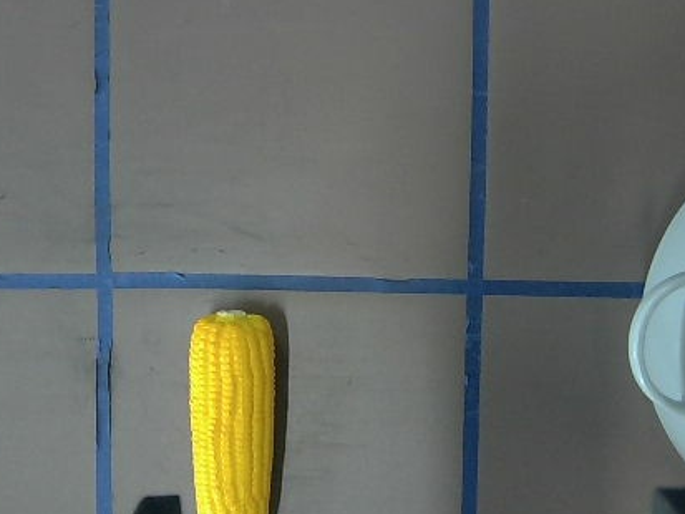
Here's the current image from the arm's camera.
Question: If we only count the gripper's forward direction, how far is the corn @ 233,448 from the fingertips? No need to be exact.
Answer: The corn @ 233,448 lies ahead of the gripper tips, along the gripper axis, by 29 cm.

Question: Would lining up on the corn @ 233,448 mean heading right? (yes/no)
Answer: no

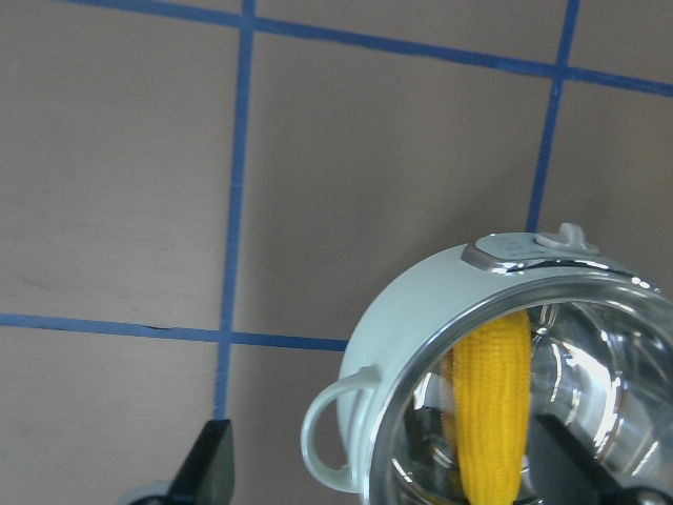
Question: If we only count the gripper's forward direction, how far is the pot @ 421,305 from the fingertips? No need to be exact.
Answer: The pot lies ahead of the gripper tips, along the gripper axis, by 12 cm.

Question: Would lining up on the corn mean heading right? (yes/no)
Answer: yes

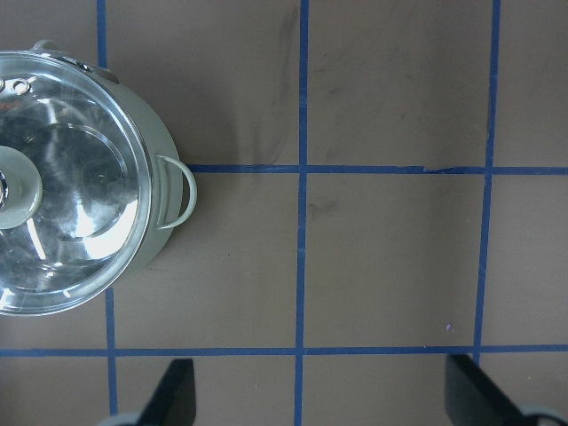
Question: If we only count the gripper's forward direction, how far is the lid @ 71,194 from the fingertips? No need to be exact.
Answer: The lid @ 71,194 lies ahead of the gripper tips, along the gripper axis, by 24 cm.

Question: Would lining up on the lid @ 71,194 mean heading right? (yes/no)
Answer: no

